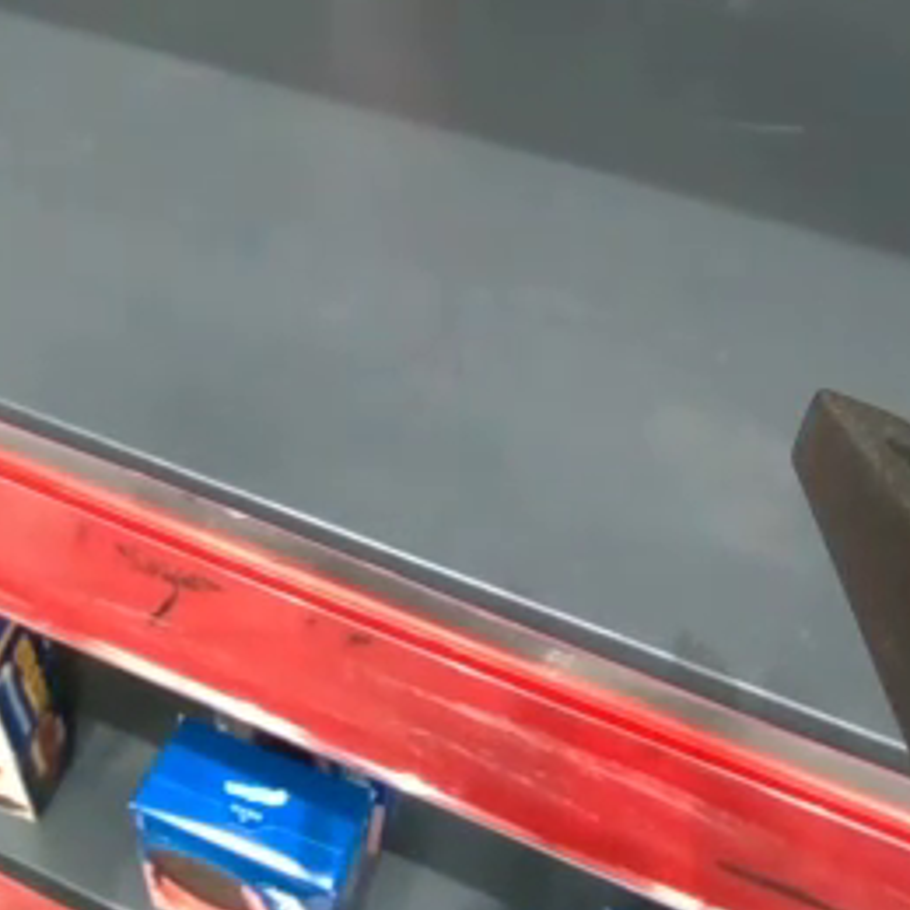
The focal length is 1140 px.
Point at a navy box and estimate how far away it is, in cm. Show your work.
Location: (246, 820)
Edges: (138, 798), (354, 889)
Size in pixels = √((354 − 138)² + (889 − 798)²) = 234 px
Physical size ≈ 10.1 cm
Depth = focal length × physical size ÷ size in pixels = 1140 × 10.1 ÷ 234 = 49.2 cm
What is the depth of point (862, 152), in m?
0.323
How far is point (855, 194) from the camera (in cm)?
31.2
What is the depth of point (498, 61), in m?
0.348
